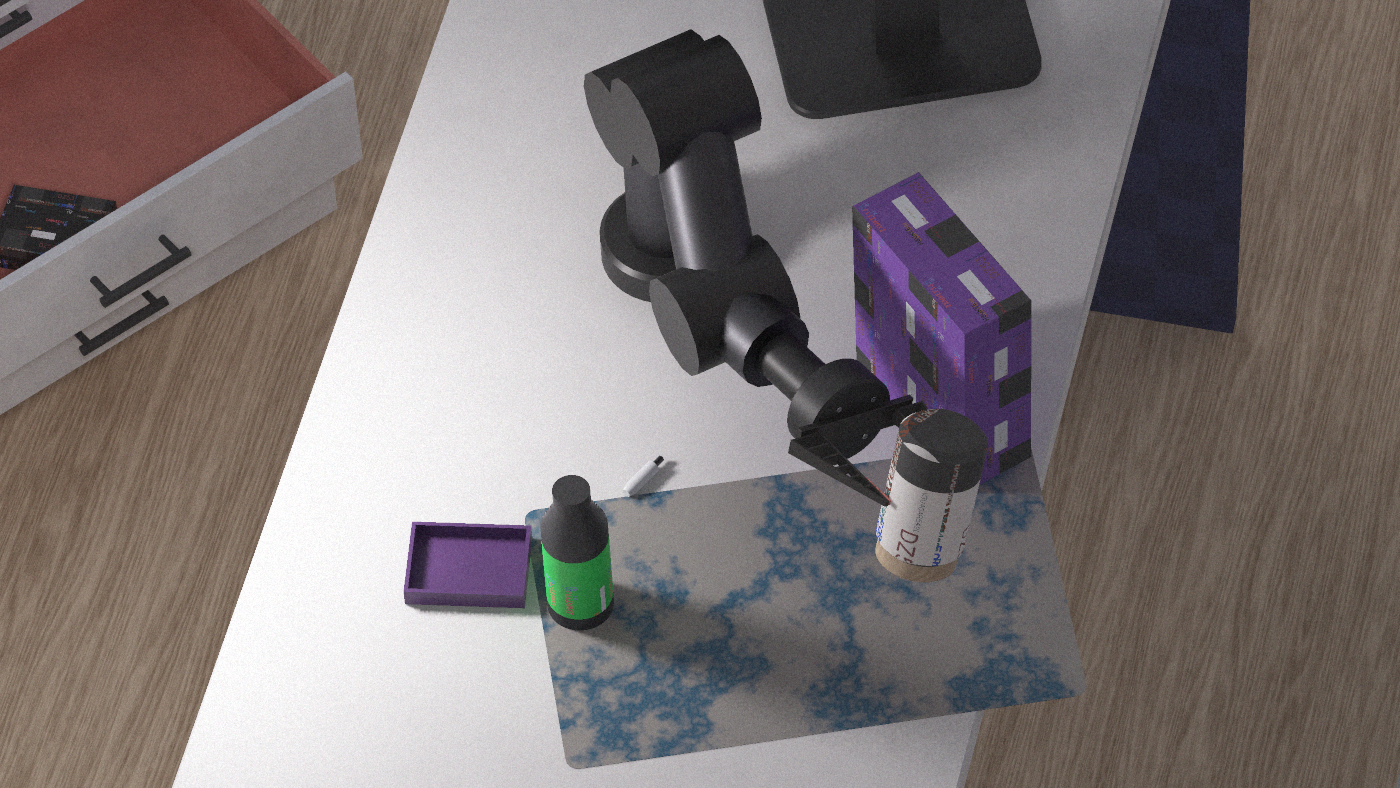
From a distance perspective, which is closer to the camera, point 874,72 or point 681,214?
point 681,214

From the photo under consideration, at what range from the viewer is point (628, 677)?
16.908 feet

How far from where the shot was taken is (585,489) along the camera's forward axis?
5083 millimetres

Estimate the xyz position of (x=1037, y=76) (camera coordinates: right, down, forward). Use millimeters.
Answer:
(287, -270, 5527)

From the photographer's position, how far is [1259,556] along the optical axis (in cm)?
636.6

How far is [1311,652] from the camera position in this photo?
629.1 centimetres

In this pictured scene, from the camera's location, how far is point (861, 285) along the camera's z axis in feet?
17.216

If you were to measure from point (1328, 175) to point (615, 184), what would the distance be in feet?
4.564

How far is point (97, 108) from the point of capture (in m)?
6.421

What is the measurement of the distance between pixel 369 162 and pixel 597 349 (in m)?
1.399

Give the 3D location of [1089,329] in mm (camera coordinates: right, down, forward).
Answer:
(393, -65, 6550)

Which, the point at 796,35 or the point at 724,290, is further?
the point at 796,35

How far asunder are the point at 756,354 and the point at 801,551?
181 mm

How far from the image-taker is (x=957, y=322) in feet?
16.749

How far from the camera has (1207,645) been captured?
6301mm

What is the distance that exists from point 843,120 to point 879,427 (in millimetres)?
472

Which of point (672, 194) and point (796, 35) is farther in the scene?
point (796, 35)
